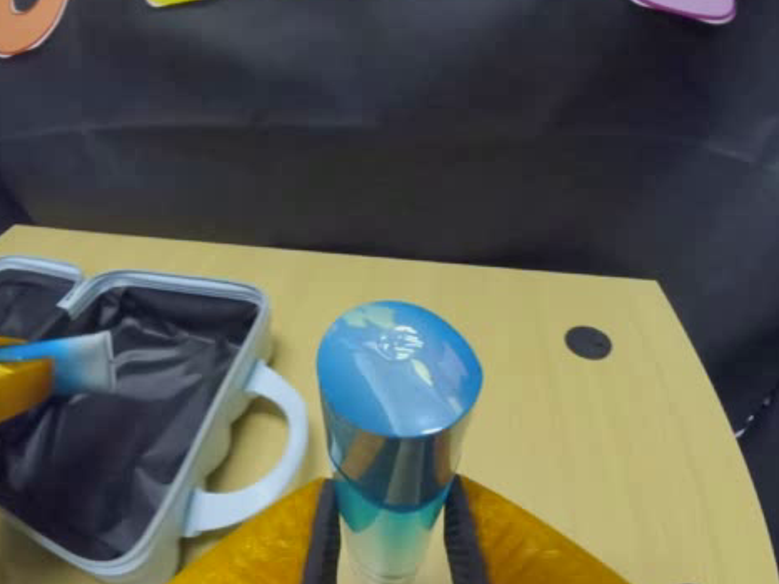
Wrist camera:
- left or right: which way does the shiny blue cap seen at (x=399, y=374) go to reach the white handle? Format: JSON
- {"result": "left"}
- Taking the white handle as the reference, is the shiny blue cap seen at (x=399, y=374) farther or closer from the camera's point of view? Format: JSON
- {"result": "closer"}
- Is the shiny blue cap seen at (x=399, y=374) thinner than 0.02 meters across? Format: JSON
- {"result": false}
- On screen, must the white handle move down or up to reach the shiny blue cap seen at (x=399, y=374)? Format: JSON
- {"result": "up"}
